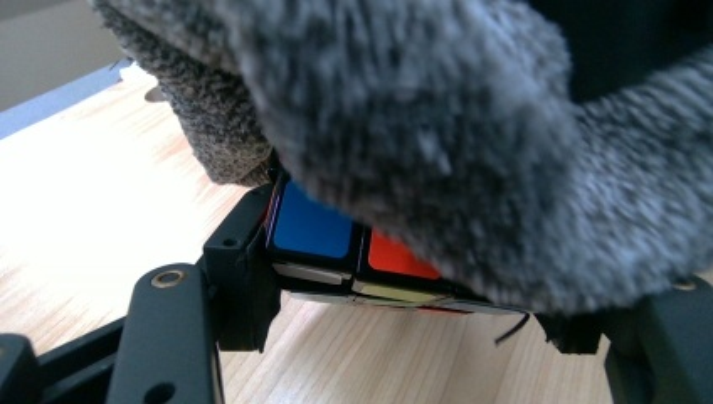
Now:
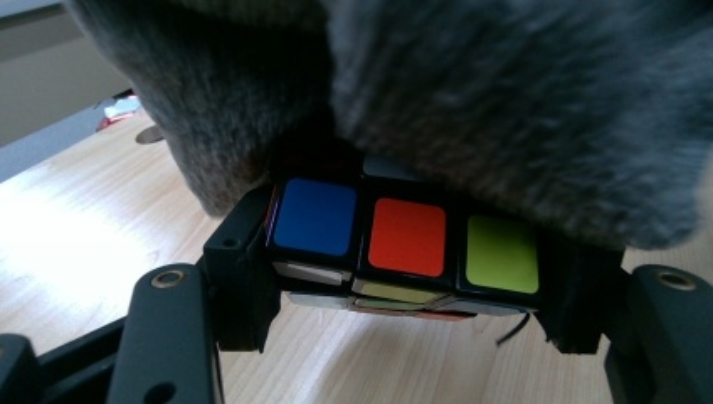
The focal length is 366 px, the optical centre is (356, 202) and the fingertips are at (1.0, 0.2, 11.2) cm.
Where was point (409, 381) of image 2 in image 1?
[421, 363]
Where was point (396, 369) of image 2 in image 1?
[407, 350]
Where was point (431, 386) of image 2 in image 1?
[445, 368]
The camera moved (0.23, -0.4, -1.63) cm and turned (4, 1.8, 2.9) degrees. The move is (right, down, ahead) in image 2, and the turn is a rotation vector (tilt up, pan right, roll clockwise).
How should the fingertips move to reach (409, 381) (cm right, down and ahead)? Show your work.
Match in image 1: (421, 363)
Lens distortion: small
Corrected for the turn = (421, 363) rotated by (-4, -1.8, -2.9) degrees = (420, 390)
Parallax in x = 420 − 409 = 11 px
Pixels from centre = 420 − 356 = 64 px
Depth = (focal length × move right − pixels from centre × move ahead) / parallax = (366 × 0.23 − 64 × (-1.63)) / 11 = (84.18 − (-104.32)) / 11 = 188.5 / 11 = 17.1 cm
Right of the camera = (x − centre x) × depth / focal length = (409 − 356) × 17.1 / 366 = 2.5 cm
Down from the camera = (y − centre y) × depth / focal length = (381 − 202) × 17.1 / 366 = 8.4 cm
From the fingertips = (right, down, depth) − fingertips = (2.5, 8.4, 17.1) − (1.0, 0.2, 11.2) = (1.5, 8.2, 5.9) cm
Between the fingers? no
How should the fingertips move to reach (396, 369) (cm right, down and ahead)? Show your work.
Match in image 1: (407, 350)
Lens distortion: small
Corrected for the turn = (407, 350) rotated by (-4, -1.8, -2.9) degrees = (405, 377)
Parallax in x = 405 − 396 = 9 px, too small to triangulate
Depth by eye ≈ 18.0 cm
Right of the camera = (x − centre x) × depth / focal length = (396 − 356) × 18.0 / 366 = 2.0 cm
Down from the camera = (y − centre y) × depth / focal length = (369 − 202) × 18.0 / 366 = 8.2 cm
From the fingertips = (right, down, depth) − fingertips = (2.0, 8.2, 18.0) − (1.0, 0.2, 11.2) = (1.0, 8.0, 6.8) cm
Between the fingers? no
